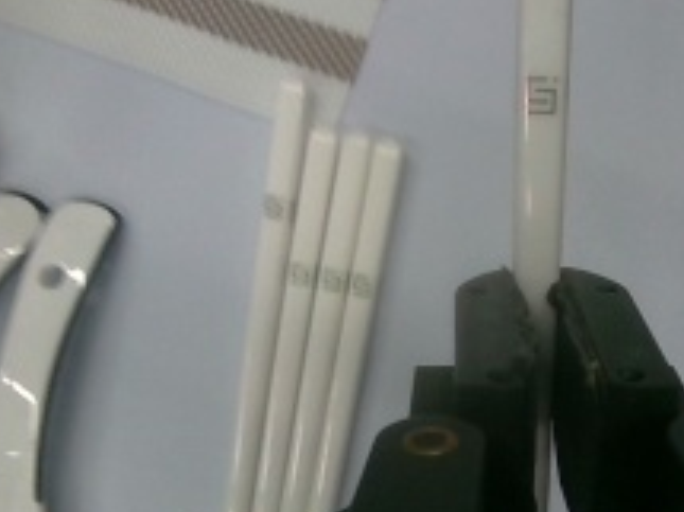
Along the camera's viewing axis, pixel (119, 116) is 18.8 centimetres out.
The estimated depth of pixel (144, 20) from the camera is 18.6 centimetres.
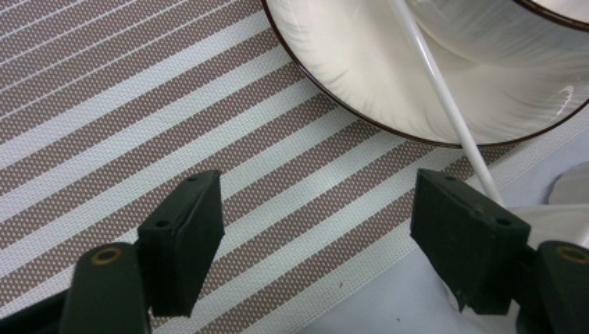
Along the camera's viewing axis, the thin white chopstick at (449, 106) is 12.4 centimetres out.
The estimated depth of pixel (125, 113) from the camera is 15.0 centimetres.
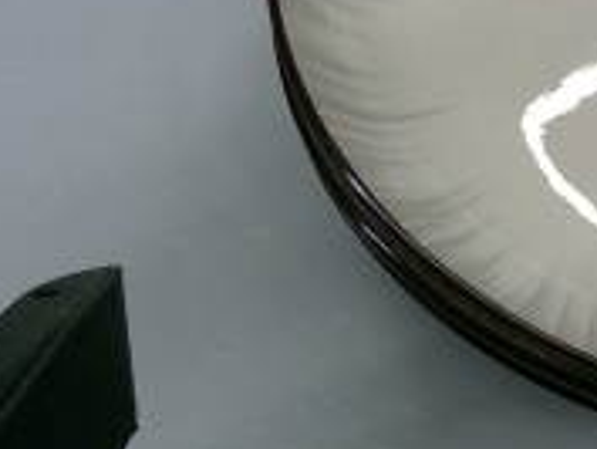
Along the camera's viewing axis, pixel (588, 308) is 13.9 centimetres out.
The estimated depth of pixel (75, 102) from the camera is 19.2 centimetres.
